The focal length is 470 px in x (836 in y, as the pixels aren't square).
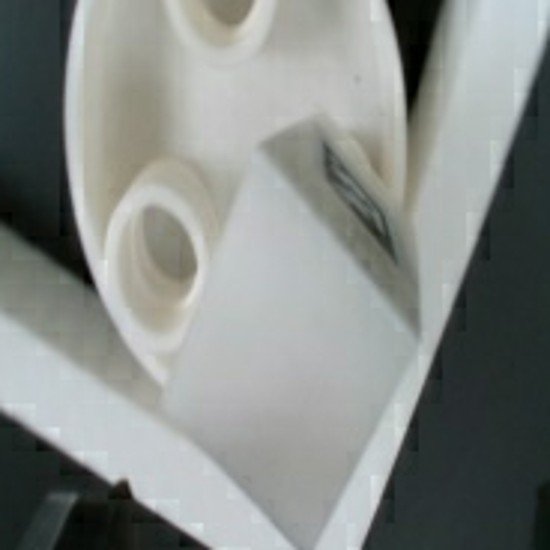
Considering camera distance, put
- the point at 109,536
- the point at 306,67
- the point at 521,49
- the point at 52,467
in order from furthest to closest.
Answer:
1. the point at 52,467
2. the point at 306,67
3. the point at 521,49
4. the point at 109,536

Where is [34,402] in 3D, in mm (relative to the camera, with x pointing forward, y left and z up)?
(161, 79, -24)

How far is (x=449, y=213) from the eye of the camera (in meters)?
0.14

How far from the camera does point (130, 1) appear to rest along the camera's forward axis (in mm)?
151

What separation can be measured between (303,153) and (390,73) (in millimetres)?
57

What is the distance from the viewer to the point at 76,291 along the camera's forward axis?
7.00 inches

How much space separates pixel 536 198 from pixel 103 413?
15.9 cm

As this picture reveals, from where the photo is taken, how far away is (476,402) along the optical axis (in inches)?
7.37

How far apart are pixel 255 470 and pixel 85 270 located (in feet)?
0.38

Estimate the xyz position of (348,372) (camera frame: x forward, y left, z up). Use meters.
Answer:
(0.086, -0.014, -0.010)

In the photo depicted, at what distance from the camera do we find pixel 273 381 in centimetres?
8.8

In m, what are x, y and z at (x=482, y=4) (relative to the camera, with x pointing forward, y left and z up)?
(0.130, -0.058, 0.043)

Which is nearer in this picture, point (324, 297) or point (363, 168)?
point (324, 297)

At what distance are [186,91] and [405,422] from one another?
97 millimetres

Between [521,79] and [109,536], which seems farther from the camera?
[521,79]

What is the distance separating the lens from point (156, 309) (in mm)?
164

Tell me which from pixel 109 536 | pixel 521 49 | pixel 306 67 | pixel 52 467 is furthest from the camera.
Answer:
pixel 52 467

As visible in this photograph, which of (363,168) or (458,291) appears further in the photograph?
(458,291)

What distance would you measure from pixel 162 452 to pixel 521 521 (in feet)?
0.49

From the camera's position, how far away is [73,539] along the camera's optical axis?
7.3 centimetres

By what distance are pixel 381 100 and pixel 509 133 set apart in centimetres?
3.9

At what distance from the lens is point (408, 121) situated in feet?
0.54

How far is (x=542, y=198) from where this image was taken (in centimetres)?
16.9
